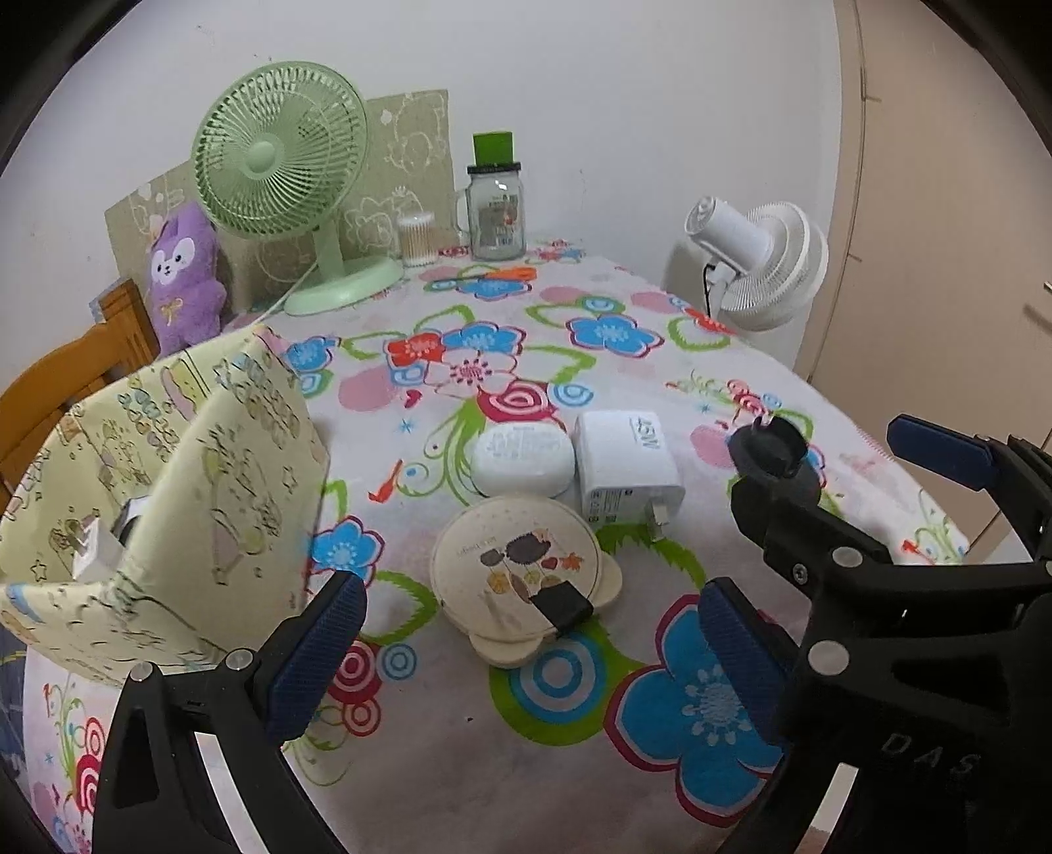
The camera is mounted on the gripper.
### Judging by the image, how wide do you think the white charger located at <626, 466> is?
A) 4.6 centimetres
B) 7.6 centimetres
A) 4.6 centimetres

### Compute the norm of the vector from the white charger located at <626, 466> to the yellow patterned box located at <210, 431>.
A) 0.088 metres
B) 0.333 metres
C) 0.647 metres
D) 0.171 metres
D) 0.171 metres

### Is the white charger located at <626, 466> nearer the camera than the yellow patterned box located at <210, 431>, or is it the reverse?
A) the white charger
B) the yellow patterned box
B) the yellow patterned box

